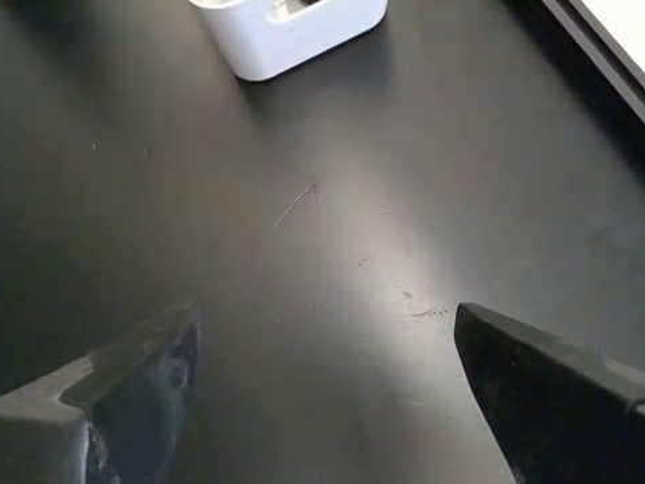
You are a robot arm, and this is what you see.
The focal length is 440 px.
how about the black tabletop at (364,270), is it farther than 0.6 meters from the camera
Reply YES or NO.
NO.
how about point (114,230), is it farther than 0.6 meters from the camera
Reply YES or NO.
NO.
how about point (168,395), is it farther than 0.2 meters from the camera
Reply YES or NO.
NO.
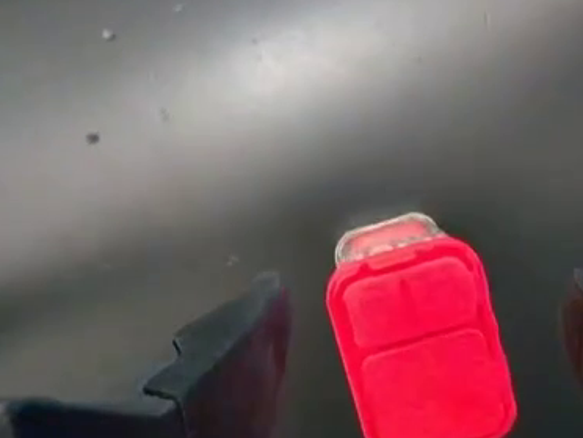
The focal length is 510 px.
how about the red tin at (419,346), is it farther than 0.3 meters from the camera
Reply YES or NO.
NO.
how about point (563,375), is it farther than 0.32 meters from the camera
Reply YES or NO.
NO.
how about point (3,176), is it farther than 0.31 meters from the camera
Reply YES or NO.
NO.
